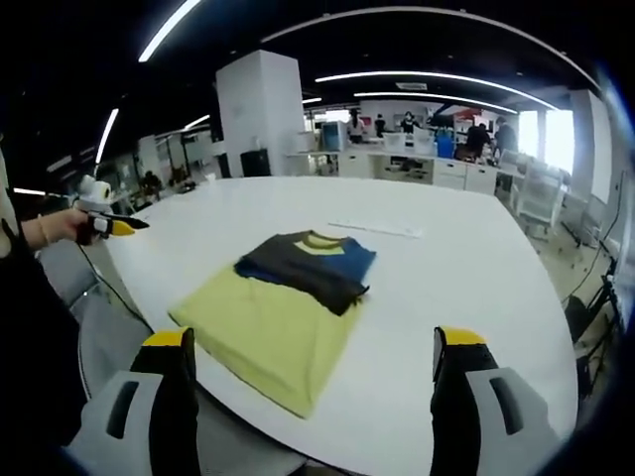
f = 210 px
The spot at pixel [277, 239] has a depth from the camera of 0.62 m.
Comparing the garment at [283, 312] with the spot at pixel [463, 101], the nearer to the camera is the garment at [283, 312].
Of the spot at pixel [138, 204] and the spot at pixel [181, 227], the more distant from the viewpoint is the spot at pixel [138, 204].
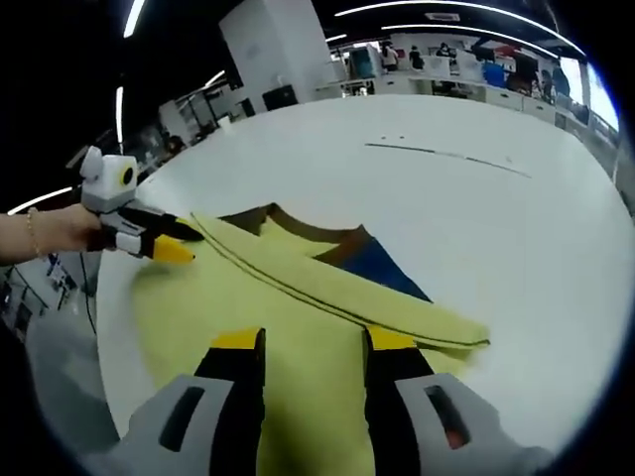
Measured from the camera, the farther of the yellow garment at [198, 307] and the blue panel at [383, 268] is the yellow garment.
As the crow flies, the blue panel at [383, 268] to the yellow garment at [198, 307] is 0.17 m.
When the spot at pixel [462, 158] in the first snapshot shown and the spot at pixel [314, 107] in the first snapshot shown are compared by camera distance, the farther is the spot at pixel [314, 107] in the first snapshot shown.
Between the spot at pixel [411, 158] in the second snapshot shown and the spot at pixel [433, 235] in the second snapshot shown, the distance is 0.16 m.
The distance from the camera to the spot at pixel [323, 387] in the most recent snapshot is 0.10 m.
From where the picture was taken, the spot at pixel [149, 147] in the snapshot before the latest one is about 5.05 m away.
